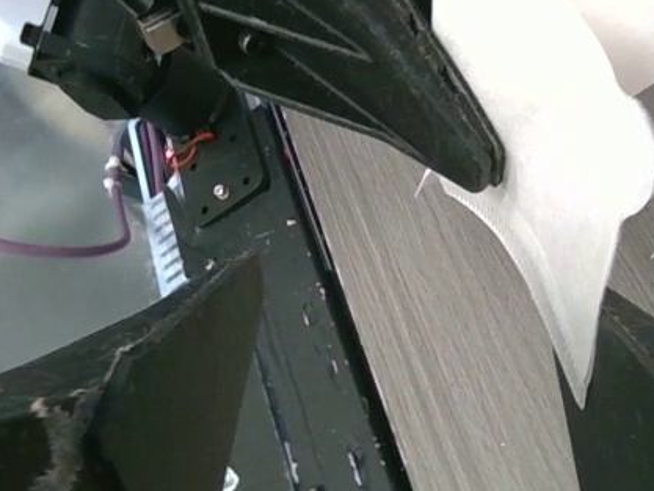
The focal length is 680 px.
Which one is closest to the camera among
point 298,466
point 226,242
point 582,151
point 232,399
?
point 582,151

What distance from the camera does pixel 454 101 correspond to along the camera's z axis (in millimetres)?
139

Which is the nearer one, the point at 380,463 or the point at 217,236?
the point at 380,463

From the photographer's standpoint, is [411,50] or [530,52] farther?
[411,50]

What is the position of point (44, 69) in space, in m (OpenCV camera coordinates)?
(-0.168, -0.106, 0.425)

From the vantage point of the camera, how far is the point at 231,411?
131 mm

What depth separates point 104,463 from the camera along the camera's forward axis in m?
0.080

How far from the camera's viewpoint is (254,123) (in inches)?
20.01

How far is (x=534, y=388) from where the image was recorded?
35.0cm

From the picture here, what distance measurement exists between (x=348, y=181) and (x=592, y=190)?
34.8 cm

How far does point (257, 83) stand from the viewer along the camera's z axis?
176 mm

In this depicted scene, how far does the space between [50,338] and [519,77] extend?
539mm

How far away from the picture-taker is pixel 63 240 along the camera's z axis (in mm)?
608

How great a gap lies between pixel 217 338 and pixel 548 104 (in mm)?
70

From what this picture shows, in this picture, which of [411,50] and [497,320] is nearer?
[411,50]

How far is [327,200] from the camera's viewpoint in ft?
1.506

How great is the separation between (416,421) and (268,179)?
19.9 cm

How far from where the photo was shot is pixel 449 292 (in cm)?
39.1

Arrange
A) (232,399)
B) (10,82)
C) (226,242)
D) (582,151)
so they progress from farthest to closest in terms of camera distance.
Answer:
(10,82)
(226,242)
(232,399)
(582,151)

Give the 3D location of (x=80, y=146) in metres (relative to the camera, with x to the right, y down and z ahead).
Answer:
(-0.216, -0.089, 0.630)

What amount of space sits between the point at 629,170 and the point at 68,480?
80 millimetres

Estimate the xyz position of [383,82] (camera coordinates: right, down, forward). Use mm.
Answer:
(13, -36, 149)

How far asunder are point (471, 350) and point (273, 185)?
0.189m
